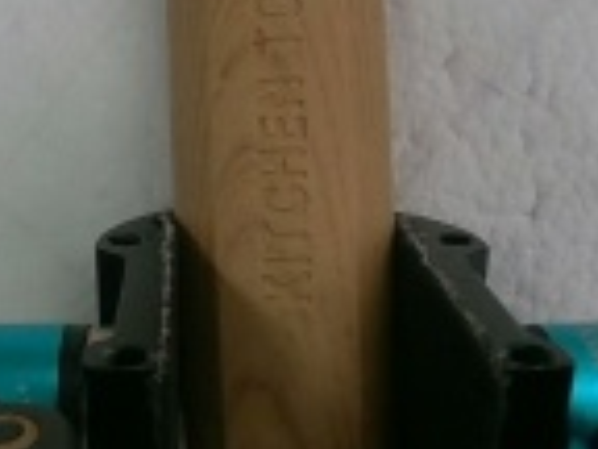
Input: Give me the depth of the handle @ (x=288, y=72).
Output: 0.097m
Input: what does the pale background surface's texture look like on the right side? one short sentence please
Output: it looks bumpy and uneven, with lots of small dents.
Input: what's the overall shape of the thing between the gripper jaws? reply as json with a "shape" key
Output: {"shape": "long and straight with roughly parallel sides"}
Input: Which one is more in the foreground, the spot at (x=64, y=185) or the spot at (x=296, y=243)?
Output: the spot at (x=296, y=243)
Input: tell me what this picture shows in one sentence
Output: a wooden handle-like piece engraved with letters starting "kitchen" sits between two black gripper jaws, over a whitish surface.
Input: Depth estimate for the spot at (x=301, y=18), please.
Output: 0.098m
